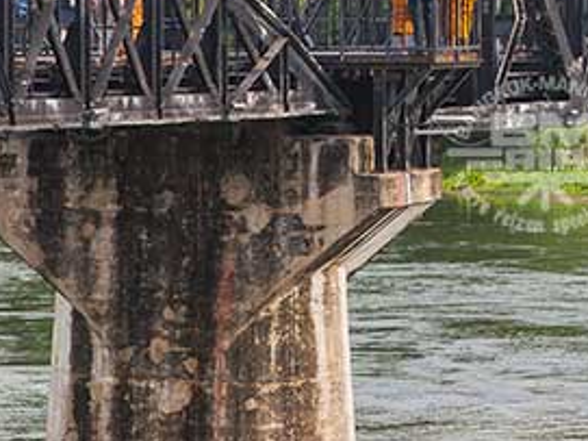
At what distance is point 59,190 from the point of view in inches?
1433

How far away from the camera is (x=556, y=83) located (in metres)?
41.7

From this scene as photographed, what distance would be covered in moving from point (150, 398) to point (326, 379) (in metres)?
2.01

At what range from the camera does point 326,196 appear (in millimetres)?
35555

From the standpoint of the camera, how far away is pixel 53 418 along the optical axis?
36.7 metres

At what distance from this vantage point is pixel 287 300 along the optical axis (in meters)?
35.9

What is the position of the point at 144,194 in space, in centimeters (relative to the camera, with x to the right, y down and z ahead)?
(-170, -30, 3613)

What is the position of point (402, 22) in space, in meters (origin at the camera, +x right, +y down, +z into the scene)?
(1.25, -2.29, 36.44)

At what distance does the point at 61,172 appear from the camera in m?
36.4

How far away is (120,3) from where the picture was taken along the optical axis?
105 feet

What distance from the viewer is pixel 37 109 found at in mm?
30620

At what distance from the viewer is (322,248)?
1398 inches

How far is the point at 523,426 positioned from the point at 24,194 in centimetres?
2010

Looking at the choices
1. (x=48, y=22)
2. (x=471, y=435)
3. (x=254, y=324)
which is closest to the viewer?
(x=48, y=22)

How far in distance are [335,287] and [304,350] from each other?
38.6 inches

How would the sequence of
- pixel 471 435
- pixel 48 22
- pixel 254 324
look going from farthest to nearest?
pixel 471 435
pixel 254 324
pixel 48 22

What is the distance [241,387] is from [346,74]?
376 centimetres

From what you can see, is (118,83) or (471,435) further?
(471,435)

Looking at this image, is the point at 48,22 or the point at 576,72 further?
the point at 576,72

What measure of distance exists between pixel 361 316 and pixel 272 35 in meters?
39.8

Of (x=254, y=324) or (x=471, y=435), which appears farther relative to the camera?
(x=471, y=435)

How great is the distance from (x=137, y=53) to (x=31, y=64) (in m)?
2.40

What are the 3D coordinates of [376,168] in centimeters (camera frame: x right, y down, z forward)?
(94, -59, 3600)
